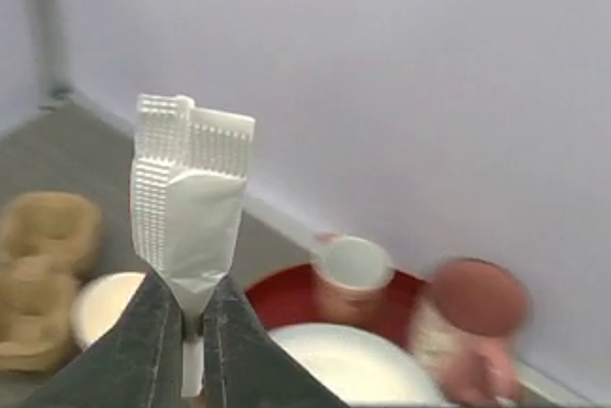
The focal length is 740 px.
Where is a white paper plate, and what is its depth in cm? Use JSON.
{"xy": [357, 363], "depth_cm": 68.8}
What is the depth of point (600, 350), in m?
0.67
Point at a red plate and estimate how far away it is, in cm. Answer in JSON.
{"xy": [281, 297], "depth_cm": 78.6}
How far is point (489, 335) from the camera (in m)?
0.63
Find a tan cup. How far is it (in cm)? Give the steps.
Location: (474, 306)
Endpoints: (411, 327), (514, 336)
Apparent size = √((514 − 411)² + (336 − 327)²) = 103 px
True size ≈ 8.8 cm
Distance = focal length × true size / apparent size = 740 × 8.8 / 103 = 63.2 cm
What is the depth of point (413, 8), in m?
0.63
